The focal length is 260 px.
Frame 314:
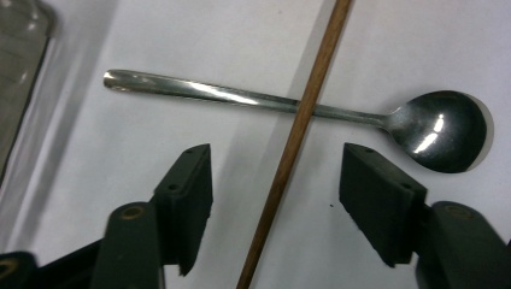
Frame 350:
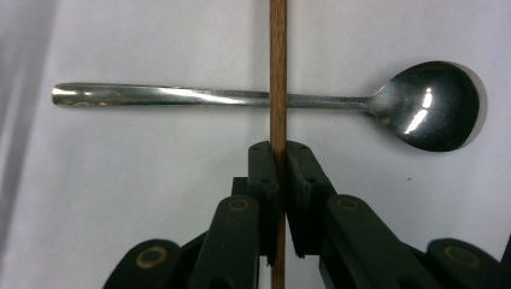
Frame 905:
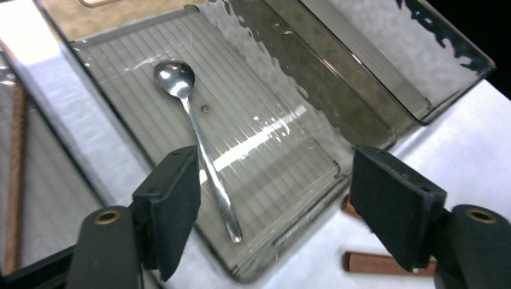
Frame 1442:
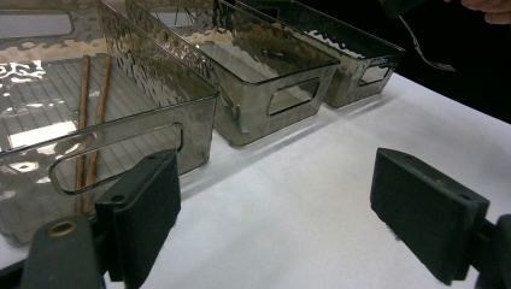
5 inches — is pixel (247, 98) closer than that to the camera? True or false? False
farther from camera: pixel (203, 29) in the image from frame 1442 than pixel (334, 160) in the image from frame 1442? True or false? True
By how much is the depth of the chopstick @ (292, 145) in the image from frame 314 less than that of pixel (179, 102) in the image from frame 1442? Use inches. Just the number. 5
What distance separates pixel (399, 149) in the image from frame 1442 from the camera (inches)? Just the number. 13
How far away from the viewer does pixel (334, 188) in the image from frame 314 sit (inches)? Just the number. 5
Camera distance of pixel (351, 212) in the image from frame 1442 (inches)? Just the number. 9
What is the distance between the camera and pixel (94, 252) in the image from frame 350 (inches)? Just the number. 5
